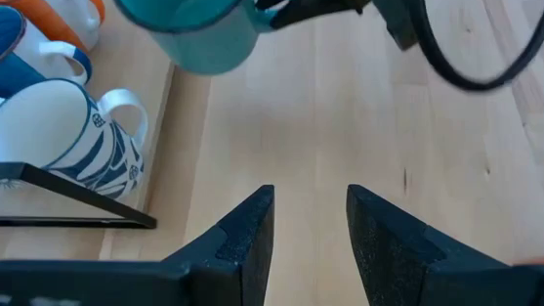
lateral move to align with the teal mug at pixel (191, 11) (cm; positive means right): -8.7
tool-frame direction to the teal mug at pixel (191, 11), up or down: up
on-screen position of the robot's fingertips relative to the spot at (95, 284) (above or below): above
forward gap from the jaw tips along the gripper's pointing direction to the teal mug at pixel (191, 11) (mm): 198
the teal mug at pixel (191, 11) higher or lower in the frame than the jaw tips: higher
